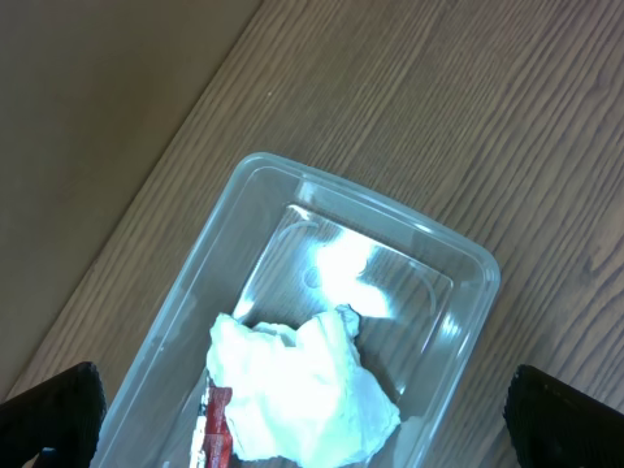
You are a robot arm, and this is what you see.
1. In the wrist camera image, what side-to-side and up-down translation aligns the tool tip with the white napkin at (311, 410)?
right: 5 mm; down: 179 mm
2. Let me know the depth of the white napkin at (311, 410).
313 mm
